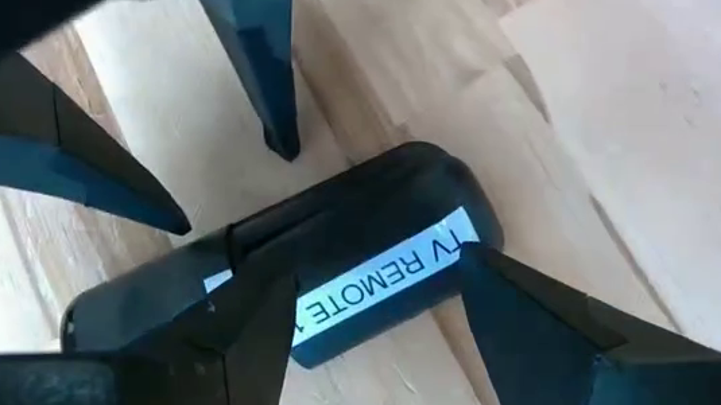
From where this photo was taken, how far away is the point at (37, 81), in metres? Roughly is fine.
Roughly 0.10 m.
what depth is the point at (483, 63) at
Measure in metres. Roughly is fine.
Roughly 0.14 m.
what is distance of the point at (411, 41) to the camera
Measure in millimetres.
Roughly 143 mm.
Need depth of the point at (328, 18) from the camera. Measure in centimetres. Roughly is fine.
Roughly 15 cm.
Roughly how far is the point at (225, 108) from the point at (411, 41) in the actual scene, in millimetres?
Roughly 68 mm.
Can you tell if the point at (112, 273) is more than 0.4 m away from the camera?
No.
